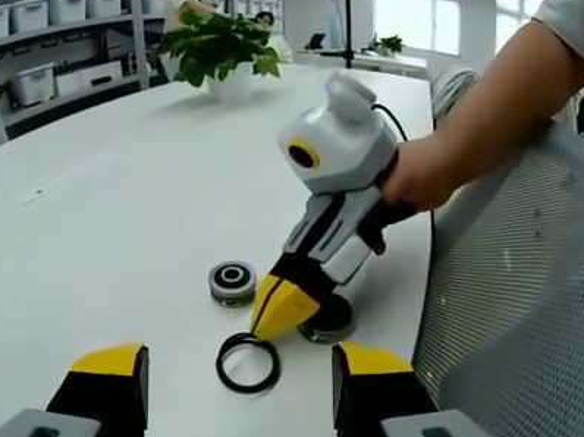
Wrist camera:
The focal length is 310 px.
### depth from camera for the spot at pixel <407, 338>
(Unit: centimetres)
23.4 centimetres

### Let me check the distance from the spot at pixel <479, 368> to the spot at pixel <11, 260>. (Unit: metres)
0.511 metres

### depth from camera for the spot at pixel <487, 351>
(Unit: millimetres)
198 millimetres

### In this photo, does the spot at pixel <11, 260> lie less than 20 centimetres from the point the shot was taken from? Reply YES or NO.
NO

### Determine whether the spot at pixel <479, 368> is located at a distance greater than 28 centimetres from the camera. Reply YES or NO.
NO

